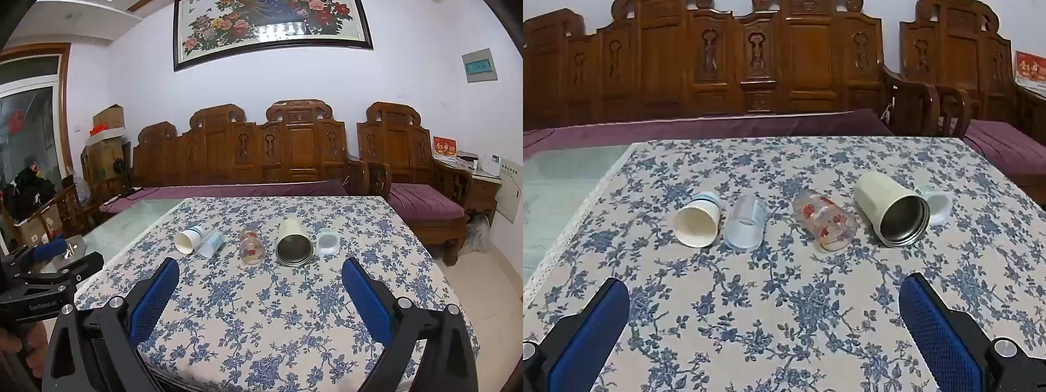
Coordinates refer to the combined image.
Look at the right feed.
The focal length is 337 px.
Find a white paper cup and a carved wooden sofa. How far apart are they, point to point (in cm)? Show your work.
White paper cup: pixel (698, 224), depth ≈ 50.4 cm
Carved wooden sofa: pixel (712, 75), depth ≈ 150.4 cm
Offset across the image ≈ 58.8 cm
Depth offset = 150.4 - 50.4 = 100.0 cm
Straight-line distance = √(offset across the image² + depth offset²) = √(58.8² + 100.0²) = 116.0 cm
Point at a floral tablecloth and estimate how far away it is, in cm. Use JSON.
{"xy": [767, 332], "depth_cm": 36.8}
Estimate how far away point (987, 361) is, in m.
0.06
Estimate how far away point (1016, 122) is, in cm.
141.4
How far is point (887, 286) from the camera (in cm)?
42.4
